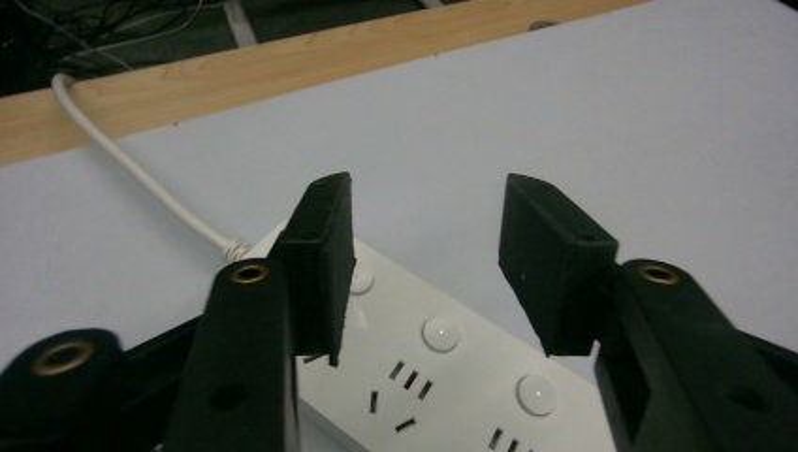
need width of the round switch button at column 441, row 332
Something like 0.015 meters.

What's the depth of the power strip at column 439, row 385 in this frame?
About 0.154 meters from the camera.

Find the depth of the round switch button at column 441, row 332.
It's 0.166 meters away.

